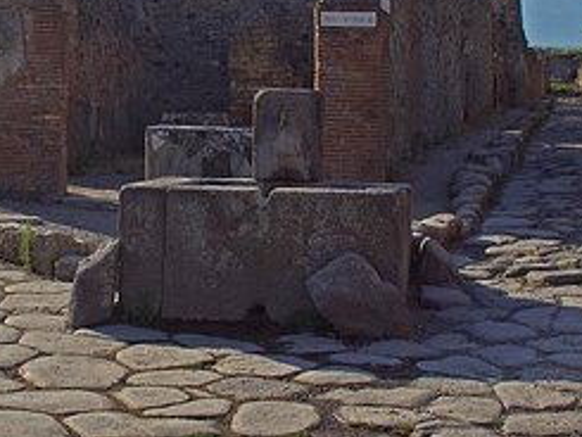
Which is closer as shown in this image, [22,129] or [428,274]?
[428,274]

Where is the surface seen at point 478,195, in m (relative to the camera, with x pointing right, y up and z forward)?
(1.75, 0.22, 10.96)

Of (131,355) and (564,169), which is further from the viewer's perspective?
(564,169)

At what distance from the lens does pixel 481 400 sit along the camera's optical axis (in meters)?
4.53

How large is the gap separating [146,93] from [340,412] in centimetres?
1480

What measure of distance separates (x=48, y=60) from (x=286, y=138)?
5.03 metres

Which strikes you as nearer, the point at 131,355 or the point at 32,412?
the point at 32,412

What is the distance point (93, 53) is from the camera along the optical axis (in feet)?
50.5

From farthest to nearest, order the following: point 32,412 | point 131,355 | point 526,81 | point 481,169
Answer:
point 526,81, point 481,169, point 131,355, point 32,412

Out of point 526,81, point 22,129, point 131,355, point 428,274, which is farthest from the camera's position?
point 526,81

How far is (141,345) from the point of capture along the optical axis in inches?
212

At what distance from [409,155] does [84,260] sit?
9.36m

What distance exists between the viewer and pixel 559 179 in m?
14.0

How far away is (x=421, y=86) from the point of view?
16.8 meters

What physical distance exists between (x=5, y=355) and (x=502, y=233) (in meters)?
5.23

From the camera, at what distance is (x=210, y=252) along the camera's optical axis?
587 cm

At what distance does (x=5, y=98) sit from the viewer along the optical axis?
35.1ft

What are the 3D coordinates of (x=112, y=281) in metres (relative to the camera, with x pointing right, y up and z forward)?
(-0.91, -0.32, 5.86)

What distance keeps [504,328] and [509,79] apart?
99.5 feet

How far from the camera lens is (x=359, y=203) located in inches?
228

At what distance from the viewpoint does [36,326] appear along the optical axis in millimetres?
5746

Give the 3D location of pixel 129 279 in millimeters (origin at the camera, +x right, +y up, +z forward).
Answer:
(-836, -311, 5935)

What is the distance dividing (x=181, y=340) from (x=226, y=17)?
1477 cm
